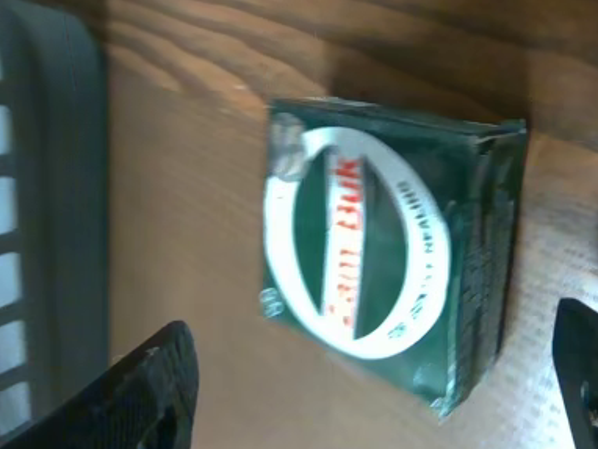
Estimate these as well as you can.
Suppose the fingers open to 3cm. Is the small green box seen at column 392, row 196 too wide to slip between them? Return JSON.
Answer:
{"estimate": true}
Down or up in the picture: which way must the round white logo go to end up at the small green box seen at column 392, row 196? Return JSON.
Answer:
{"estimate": "up"}
